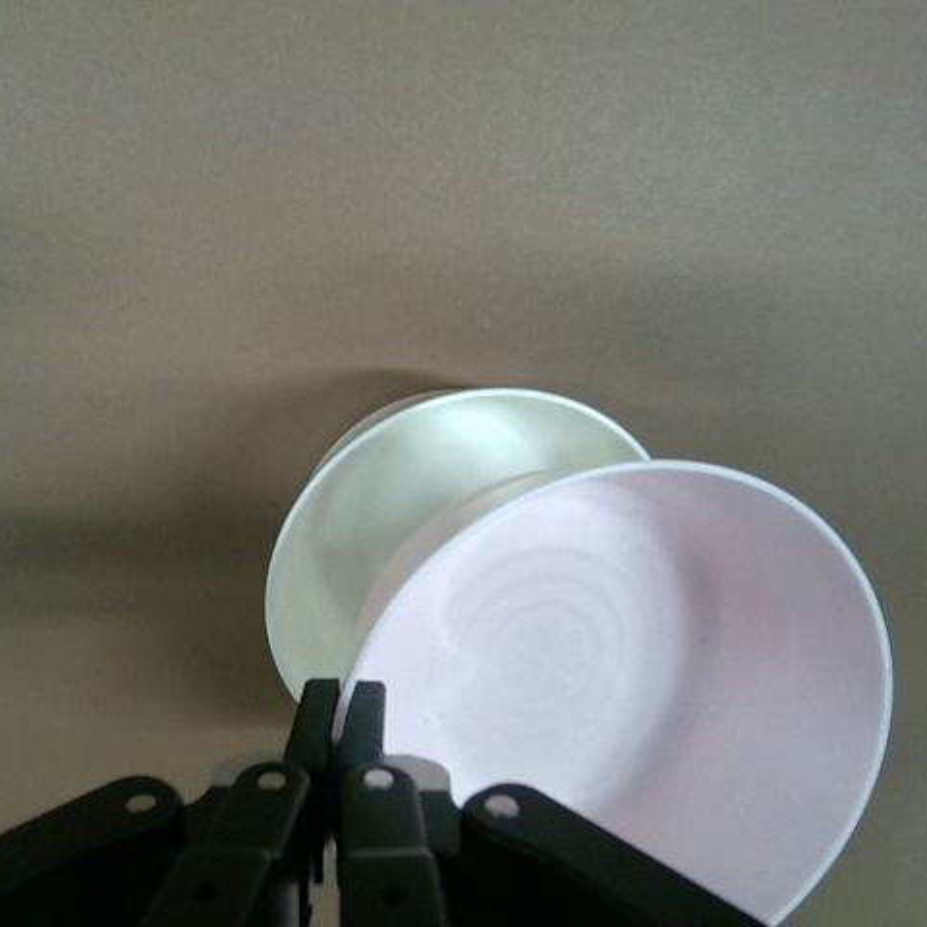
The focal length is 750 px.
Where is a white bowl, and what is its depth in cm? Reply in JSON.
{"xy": [644, 642], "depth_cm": 18.9}
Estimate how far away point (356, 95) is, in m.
0.199
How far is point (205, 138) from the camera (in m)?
0.196
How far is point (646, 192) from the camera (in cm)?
22.0
